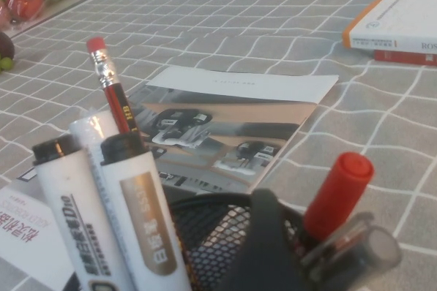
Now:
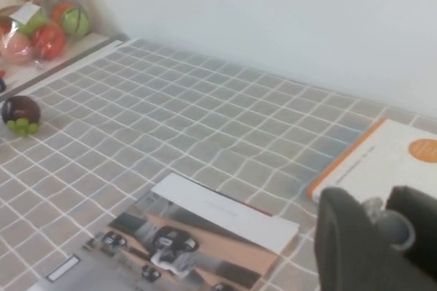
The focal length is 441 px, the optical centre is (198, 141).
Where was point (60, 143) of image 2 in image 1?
[38, 72]
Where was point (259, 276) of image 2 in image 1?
[296, 126]
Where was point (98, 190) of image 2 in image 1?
[83, 98]
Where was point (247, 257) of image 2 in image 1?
[277, 114]
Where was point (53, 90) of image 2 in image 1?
[31, 36]
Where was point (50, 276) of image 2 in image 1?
[24, 176]
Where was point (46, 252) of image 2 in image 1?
[21, 159]
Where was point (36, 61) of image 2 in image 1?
[13, 21]
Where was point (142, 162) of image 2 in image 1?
[133, 66]
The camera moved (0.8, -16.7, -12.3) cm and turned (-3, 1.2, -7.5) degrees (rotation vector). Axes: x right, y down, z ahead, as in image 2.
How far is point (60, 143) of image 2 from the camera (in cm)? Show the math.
Match in image 1: (38, 72)
Lens distortion: small
Corrected for the turn = (38, 72) rotated by (3, -1.2, 7.5) degrees = (38, 26)
Shift in y = 26 - 143 = -117 px
Pixels from centre = 26 - 141 = -115 px
Depth = (focal length * move down - pixels from centre * move ahead) / shift = (441 * (-16.7) - (-115) * (-12.3)) / (-117) = (-7364.7 - 1414.5) / (-117) = -8779.2 / (-117) = 75.0 cm
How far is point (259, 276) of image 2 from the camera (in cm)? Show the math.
Match in image 1: (296, 126)
Lens distortion: small
Corrected for the turn = (296, 126) rotated by (3, -1.2, 7.5) degrees = (289, 115)
Shift in y = 115 - 276 = -161 px
Pixels from centre = 115 - 141 = -26 px
Depth = (focal length * move down - pixels from centre * move ahead) / shift = (441 * (-16.7) - (-26) * (-12.3)) / (-161) = (-7364.7 - 319.8) / (-161) = -7684.5 / (-161) = 47.7 cm
